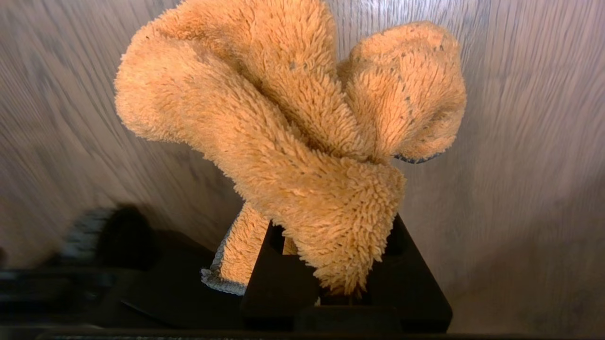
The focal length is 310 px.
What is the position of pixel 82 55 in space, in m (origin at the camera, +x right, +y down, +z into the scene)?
(-0.301, -0.158, 0.411)

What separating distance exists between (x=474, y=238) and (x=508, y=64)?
289 mm

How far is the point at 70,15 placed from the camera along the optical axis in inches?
15.30

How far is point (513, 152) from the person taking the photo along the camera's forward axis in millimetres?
446

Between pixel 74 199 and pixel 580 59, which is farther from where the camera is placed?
pixel 74 199

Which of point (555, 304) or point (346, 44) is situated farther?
point (555, 304)

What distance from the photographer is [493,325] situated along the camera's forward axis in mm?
620

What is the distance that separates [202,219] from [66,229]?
0.844ft

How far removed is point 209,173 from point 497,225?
0.49 metres

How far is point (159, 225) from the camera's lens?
0.54 metres

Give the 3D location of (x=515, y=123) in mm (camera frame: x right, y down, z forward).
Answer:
(298, -68, 424)

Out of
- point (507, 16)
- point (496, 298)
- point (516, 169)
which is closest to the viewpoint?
point (507, 16)

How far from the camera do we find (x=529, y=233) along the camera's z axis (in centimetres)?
52.0

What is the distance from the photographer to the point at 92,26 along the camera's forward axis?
0.39m

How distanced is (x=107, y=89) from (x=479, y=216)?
0.61m

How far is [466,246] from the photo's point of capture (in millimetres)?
532

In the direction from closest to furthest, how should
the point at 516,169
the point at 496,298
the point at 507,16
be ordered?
the point at 507,16 → the point at 516,169 → the point at 496,298

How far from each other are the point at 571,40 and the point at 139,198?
66.0cm

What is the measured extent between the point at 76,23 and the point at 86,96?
0.320 feet

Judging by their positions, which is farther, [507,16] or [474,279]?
[474,279]

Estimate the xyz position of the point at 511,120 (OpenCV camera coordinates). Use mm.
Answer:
(291, -71, 423)

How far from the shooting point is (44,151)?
48.0 centimetres

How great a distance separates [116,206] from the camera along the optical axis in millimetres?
524
